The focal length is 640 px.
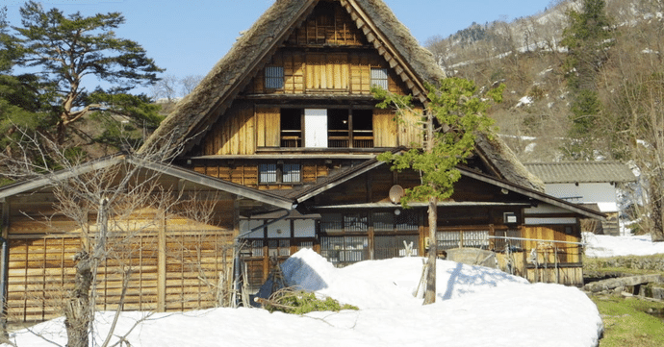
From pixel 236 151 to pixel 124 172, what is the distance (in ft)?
25.9

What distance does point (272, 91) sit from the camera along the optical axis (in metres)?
20.7

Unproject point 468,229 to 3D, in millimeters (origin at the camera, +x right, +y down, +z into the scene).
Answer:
(4252, 1742, 20249)

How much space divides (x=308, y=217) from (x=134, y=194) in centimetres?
834

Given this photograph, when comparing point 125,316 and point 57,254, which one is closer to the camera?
point 125,316

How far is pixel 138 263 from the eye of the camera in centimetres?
1335

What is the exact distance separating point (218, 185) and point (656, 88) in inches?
1149

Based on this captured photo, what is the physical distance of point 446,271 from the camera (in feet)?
55.1

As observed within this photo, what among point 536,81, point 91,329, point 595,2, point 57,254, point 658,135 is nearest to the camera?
point 91,329

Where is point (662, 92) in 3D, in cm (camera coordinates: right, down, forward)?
(1700, -416, 3341)

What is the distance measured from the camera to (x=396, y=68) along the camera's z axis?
21.0 metres

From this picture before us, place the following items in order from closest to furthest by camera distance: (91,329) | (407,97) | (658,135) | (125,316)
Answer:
(91,329)
(125,316)
(407,97)
(658,135)

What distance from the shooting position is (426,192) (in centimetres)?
1427

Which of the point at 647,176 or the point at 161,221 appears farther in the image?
the point at 647,176

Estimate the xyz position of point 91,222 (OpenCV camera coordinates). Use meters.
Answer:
(-4.99, 1.02, 13.33)

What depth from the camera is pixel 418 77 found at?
20.8 meters

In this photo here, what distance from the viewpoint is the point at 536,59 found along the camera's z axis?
247 ft

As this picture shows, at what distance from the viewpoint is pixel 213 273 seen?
44.4ft

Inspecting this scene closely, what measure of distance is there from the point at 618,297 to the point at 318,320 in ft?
33.4

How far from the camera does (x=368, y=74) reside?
21150 millimetres

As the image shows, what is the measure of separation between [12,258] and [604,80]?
149ft

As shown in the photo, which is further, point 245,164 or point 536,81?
point 536,81

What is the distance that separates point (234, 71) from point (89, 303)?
12837 millimetres
